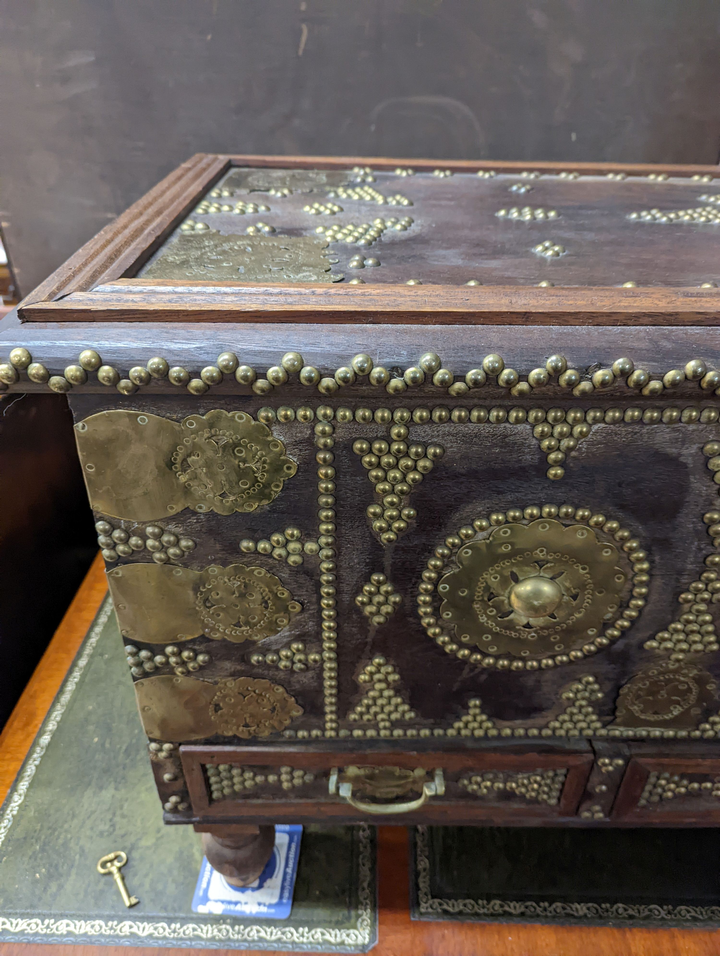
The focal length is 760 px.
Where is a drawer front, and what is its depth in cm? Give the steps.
Position in the image: (381, 784)
Opposite edges: (186, 778), (582, 787)
Apparent span = √((582 - 186)² + (787 - 778)²) = 396 px
Actual span ≈ 28.0 cm
Distance = focal length · actual span / apparent span = 760 · 28.0 / 396 = 53.7 cm
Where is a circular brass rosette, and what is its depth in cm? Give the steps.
Position in the image: (533, 588)
Opposite edges: (420, 607), (647, 569)
Apparent span = √((647 - 420)² + (607 - 569)²) = 230 px
Actual span ≈ 13.8 cm
Distance = focal length · actual span / apparent span = 760 · 13.8 / 230 = 45.6 cm
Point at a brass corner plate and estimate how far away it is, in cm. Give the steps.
Position in the image: (180, 464)
Opposite edges: (80, 462), (297, 466)
Apparent span = √((297 - 80)² + (466 - 462)²) = 217 px
Actual span ≈ 11.8 cm
Distance = focal length · actual span / apparent span = 760 · 11.8 / 217 = 41.3 cm
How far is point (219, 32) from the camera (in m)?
0.72
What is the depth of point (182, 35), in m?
0.73
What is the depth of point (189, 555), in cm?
44.8
